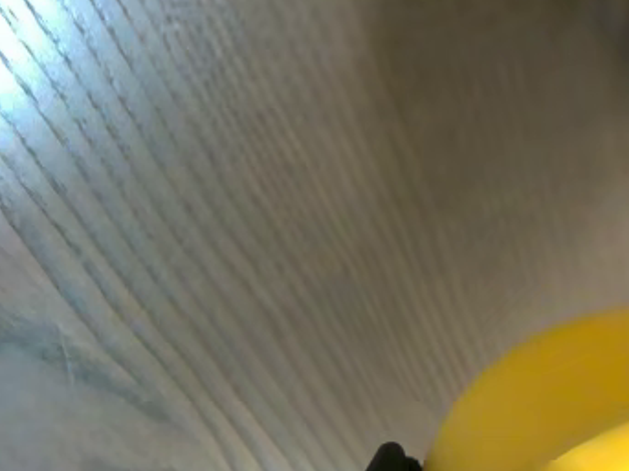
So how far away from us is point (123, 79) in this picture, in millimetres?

Depth: 157 mm.

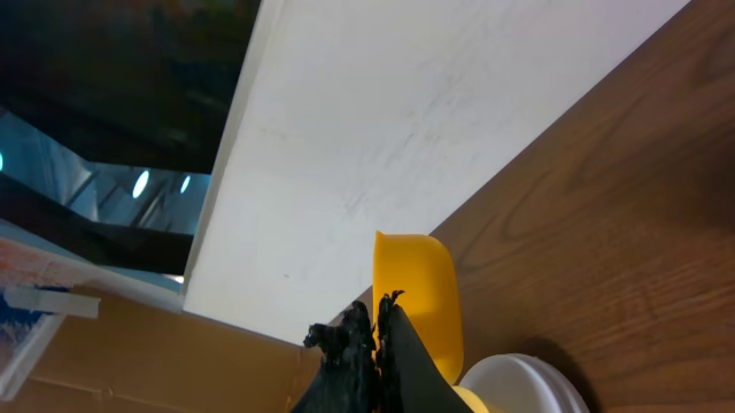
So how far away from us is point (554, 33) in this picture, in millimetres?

Depth: 397 mm.

